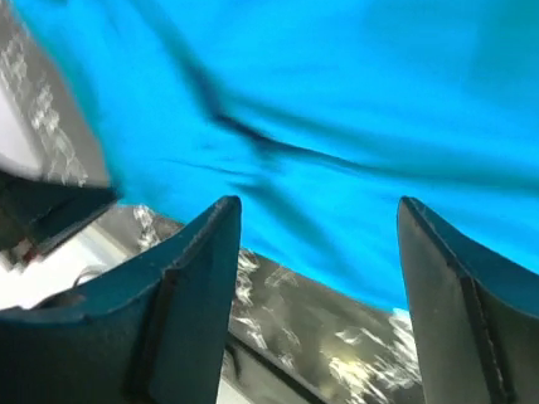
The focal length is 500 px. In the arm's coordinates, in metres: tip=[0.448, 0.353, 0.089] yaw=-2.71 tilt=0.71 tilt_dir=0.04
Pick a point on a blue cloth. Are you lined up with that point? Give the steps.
Blue cloth: pixel (419, 49)
Going straight down, the gripper lands at: (434, 106)
Error right in the picture ~ -0.008 m
Error up in the picture ~ 0.023 m
Picture right, in the arm's axes = (cos(yaw), sin(yaw)) = (cos(-2.71), sin(-2.71)) = (-0.908, -0.418)
Picture up, in the arm's axes = (-sin(yaw), cos(yaw)) = (0.418, -0.908)
Move = error right * picture right + error up * picture up = -0.008 * (-0.908, -0.418) + 0.023 * (0.418, -0.908) = (0.017, -0.018) m
New position = tip + move = (0.448, 0.353) + (0.017, -0.018) = (0.465, 0.335) m
Distance to move = sqrt(0.017**2 + (-0.018)**2) = 0.025 m
Lined up (within 0.02 m)? 0.025 >= 0.02, so no
